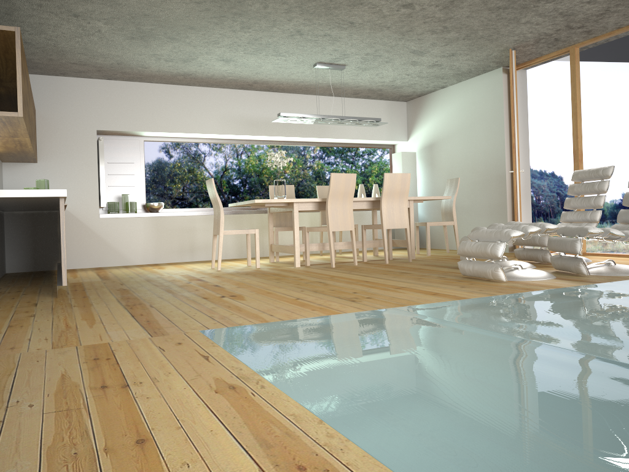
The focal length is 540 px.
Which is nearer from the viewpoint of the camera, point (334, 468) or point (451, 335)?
point (334, 468)

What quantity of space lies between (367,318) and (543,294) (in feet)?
4.28

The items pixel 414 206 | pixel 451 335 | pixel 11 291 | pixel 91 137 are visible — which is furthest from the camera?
pixel 414 206

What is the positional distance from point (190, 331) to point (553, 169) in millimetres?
21243

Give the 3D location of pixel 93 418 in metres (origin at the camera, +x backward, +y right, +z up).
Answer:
(-1.48, -0.60, -0.54)

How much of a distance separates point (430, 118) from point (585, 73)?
2.67 meters

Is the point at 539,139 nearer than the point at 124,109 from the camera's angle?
No

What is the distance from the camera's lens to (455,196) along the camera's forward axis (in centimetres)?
722

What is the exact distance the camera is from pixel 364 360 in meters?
1.98

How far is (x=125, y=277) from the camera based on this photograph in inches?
218

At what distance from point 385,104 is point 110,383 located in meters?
7.80

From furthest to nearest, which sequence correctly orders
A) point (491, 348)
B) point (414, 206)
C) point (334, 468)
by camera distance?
point (414, 206) → point (491, 348) → point (334, 468)

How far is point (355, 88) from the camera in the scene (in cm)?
811

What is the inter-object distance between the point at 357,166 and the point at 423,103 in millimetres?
1480

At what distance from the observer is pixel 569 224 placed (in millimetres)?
5754

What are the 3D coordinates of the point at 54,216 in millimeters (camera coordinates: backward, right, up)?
(-6856, -3275, 38)

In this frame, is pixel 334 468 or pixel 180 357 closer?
pixel 334 468

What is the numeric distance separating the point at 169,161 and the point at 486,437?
7220mm

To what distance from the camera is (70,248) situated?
6.93m

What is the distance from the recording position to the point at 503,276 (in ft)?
13.2

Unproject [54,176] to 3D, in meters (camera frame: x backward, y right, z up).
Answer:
(-6.87, -3.27, 0.55)

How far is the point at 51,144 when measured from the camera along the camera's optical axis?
22.5ft

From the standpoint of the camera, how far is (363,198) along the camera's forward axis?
20.5ft
